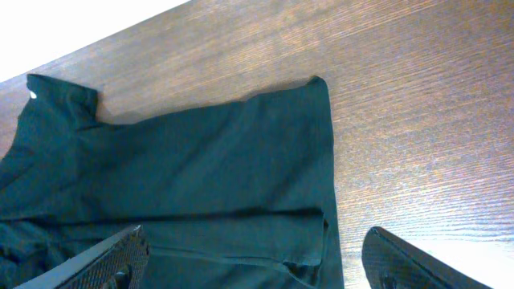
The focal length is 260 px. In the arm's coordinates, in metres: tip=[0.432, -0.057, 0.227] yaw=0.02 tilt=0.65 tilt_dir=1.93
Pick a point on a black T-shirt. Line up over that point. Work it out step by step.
Black T-shirt: pixel (213, 173)
Going straight down, the gripper lands at: (302, 205)
Offset right in the image ≈ -0.118 m
Offset up in the image ≈ 0.040 m
Image right, in the arm's axes = (cos(yaw), sin(yaw)) = (cos(0.02), sin(0.02)) = (1.000, 0.020)
Image up, in the arm's axes = (-sin(yaw), cos(yaw)) = (-0.020, 1.000)
Move = offset right × image right + offset up × image up = -0.118 × (1.000, 0.020) + 0.040 × (-0.020, 1.000) = (-0.119, 0.038) m
Target = tip + move = (0.432, -0.057) + (-0.119, 0.038) = (0.313, -0.019) m
Length of the move = √((-0.119)² + 0.038²) = 0.125 m
Already lined up (within 0.02 m)? 0.125 ≥ 0.02, so no
